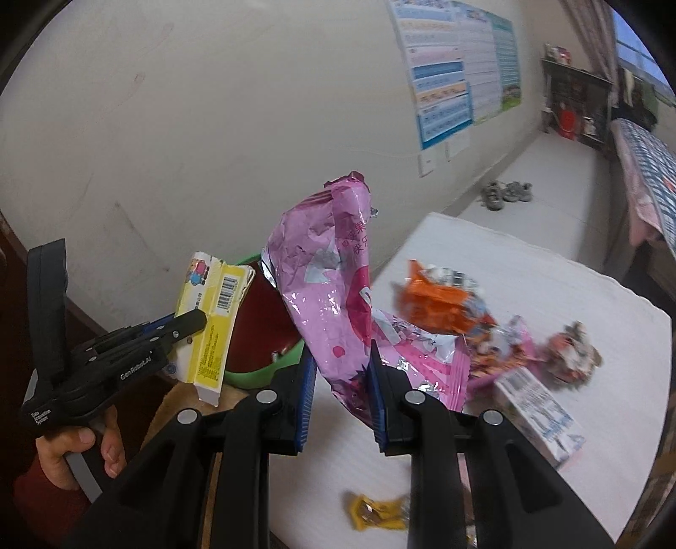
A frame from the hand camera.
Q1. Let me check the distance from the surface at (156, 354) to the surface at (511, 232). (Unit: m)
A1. 1.180 meters

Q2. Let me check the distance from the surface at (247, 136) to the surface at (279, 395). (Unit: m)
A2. 0.501 meters

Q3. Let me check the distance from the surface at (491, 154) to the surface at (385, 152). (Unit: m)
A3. 0.811 meters

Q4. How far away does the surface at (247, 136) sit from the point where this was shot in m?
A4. 0.423 meters

